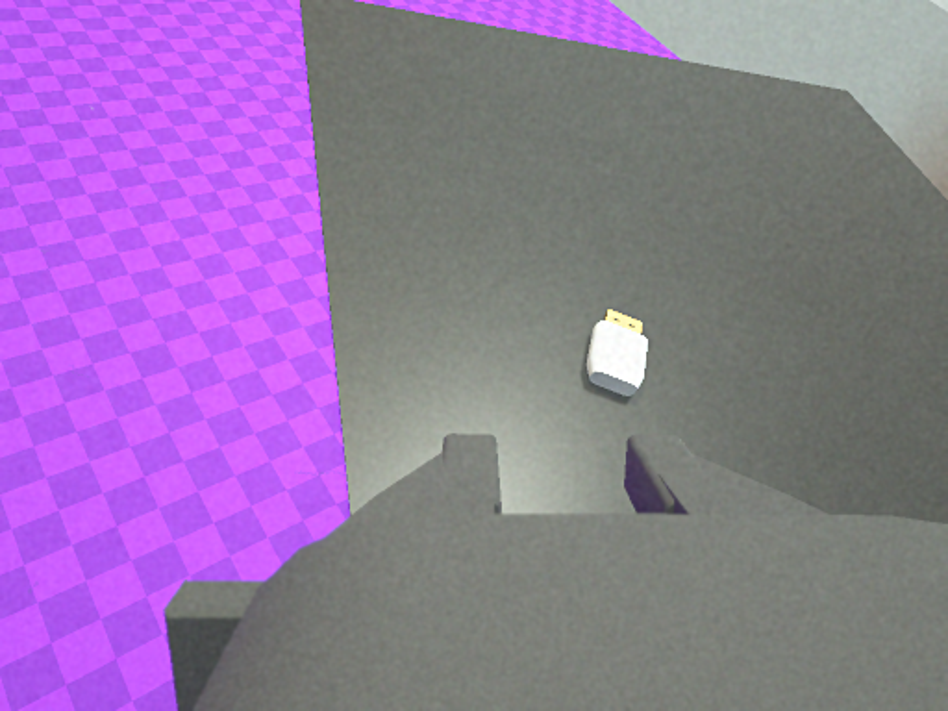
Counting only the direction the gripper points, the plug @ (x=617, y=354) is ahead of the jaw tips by 11.1 centimetres.
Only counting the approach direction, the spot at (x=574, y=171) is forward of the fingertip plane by 21.3 centimetres.
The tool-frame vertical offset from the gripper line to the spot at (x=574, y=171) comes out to 5.3 centimetres up.
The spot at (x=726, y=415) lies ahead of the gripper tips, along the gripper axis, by 11.4 centimetres.
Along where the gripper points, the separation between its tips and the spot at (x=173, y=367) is 7.2 centimetres.
